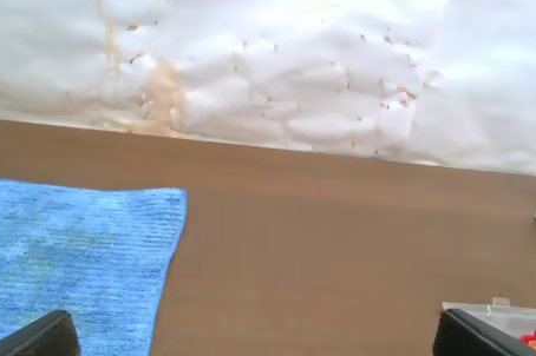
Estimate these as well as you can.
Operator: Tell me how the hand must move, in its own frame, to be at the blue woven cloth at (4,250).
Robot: 23.7 cm to the left; 13.0 cm down; 20.3 cm forward
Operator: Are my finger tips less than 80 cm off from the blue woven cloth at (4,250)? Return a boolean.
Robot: true
